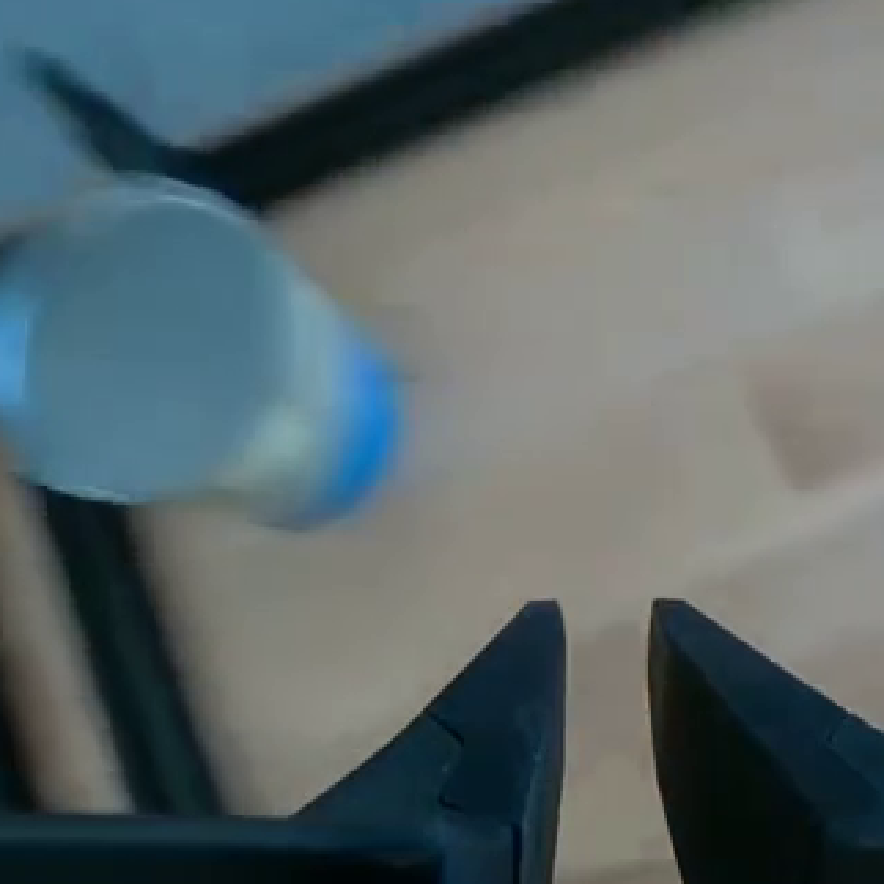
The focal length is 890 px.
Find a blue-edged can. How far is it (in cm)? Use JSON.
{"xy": [152, 339], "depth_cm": 18.3}
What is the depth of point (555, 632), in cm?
9.6
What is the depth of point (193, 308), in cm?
18.3
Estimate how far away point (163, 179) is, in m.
0.26
